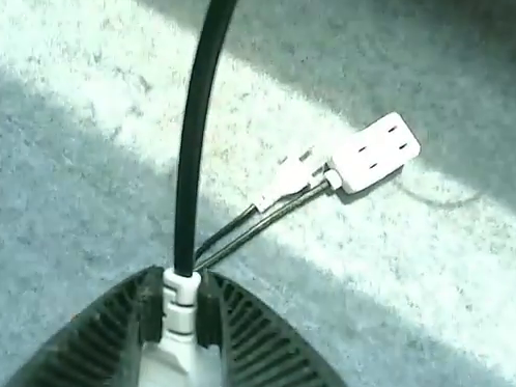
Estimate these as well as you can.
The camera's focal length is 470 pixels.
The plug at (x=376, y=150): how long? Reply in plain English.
Estimated 5.7 centimeters.
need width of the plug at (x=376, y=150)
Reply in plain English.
3.1 centimeters wide.
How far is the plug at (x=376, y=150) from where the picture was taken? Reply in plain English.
It's 28.3 centimeters away.
